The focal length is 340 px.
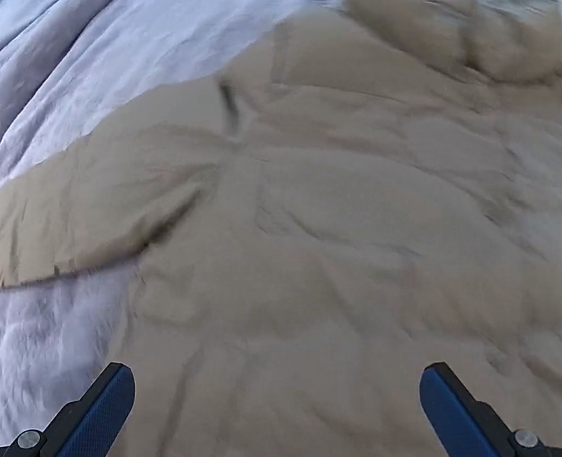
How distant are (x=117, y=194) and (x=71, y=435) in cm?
21.0

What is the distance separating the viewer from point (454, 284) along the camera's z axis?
176 mm

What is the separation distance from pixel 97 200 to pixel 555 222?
34.1 cm

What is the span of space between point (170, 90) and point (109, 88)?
0.546ft

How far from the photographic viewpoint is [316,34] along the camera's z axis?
244mm

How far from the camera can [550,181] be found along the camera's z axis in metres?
0.183

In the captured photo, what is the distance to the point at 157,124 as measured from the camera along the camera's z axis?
25.4 centimetres

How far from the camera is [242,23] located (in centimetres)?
33.8

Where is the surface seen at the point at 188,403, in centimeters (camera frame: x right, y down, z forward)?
(-5.5, 10.2, 17.5)

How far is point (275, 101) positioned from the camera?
0.772 ft

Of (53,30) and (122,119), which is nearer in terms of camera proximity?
(122,119)

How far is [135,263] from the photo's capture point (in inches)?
9.19

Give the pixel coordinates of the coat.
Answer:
[368,247]

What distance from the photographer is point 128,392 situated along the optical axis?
0.091m

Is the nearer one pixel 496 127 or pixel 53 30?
pixel 496 127

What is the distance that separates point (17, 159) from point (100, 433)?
470 mm

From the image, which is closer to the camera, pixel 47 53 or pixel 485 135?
pixel 485 135

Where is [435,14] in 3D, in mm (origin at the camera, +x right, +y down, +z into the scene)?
(130, -186, 223)
